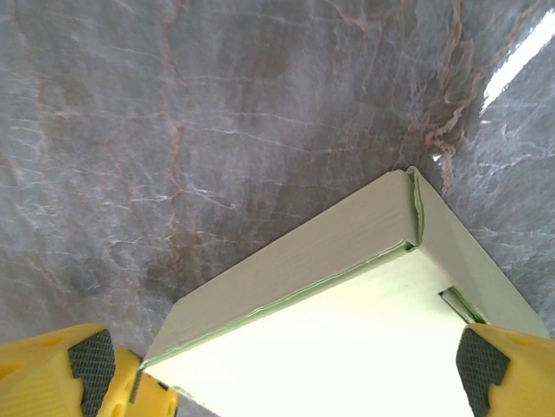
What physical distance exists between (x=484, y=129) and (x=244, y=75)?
7.6cm

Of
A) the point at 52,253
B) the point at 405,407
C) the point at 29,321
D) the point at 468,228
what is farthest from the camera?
the point at 29,321

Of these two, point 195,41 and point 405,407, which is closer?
point 195,41

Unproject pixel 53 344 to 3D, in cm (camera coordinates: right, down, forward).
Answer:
(-5.0, 3.0, 7.7)

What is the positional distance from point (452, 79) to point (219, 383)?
15.7 centimetres

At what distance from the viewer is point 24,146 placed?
150 mm

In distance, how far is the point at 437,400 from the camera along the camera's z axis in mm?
141

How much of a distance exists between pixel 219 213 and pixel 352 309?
0.230ft

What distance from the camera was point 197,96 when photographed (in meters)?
0.119

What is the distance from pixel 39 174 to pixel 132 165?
50 millimetres

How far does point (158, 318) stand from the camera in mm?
218

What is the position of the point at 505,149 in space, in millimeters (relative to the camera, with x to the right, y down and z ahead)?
(72, -18, 107)

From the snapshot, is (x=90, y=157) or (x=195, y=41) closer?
(x=195, y=41)

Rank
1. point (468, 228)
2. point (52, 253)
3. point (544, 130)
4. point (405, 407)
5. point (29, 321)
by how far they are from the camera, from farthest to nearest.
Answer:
point (29, 321)
point (52, 253)
point (405, 407)
point (468, 228)
point (544, 130)

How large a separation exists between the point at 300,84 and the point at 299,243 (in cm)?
5.9

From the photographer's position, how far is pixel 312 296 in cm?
10.9

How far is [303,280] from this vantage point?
11.5cm

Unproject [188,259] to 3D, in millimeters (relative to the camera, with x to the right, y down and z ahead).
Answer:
(-44, 26, 175)

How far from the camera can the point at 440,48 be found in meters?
0.095

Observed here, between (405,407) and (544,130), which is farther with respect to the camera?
(405,407)

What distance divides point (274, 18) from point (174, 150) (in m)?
0.062

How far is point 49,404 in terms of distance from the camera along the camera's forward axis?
0.070m

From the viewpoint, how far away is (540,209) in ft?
0.386
